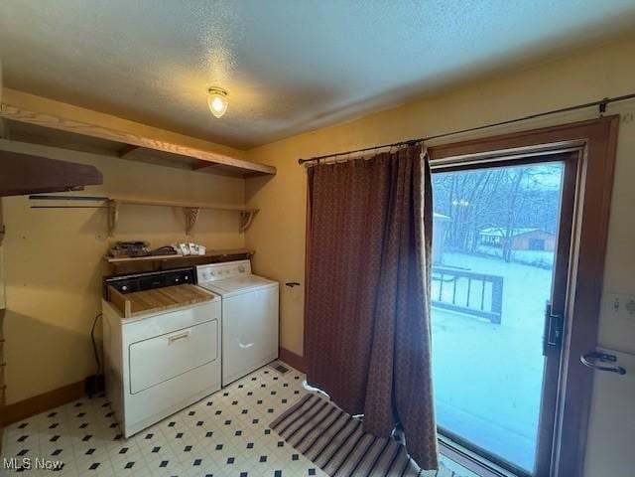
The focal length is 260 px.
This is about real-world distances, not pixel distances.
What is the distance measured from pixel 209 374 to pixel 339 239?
157cm

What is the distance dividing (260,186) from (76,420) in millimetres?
2422

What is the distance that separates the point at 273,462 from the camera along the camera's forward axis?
1.60m

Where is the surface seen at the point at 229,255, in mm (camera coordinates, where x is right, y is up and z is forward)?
(-976, -193, 2834)

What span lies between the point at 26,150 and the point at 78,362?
1.65 meters

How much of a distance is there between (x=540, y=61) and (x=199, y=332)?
2765 millimetres

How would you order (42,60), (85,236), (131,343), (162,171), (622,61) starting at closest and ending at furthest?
(622,61), (42,60), (131,343), (85,236), (162,171)

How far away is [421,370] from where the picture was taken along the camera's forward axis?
1.59 meters

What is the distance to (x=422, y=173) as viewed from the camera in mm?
1607

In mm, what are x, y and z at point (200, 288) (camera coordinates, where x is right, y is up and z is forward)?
(-1059, -455, 2316)

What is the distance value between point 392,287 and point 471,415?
1073mm

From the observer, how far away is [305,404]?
6.94 feet

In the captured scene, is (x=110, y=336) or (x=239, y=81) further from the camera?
(x=110, y=336)

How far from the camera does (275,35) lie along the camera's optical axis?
1152 millimetres

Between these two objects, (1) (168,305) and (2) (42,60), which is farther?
(1) (168,305)

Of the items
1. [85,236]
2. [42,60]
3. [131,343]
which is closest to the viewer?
[42,60]

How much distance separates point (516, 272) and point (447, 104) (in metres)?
1.13

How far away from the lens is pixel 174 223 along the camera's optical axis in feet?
8.25

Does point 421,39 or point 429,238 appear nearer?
point 421,39

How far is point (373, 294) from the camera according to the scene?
71.8 inches

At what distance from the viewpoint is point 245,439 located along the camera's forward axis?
1753mm

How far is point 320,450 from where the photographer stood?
170 centimetres

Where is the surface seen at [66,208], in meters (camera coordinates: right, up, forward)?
(-1.91, 0.23, 1.95)
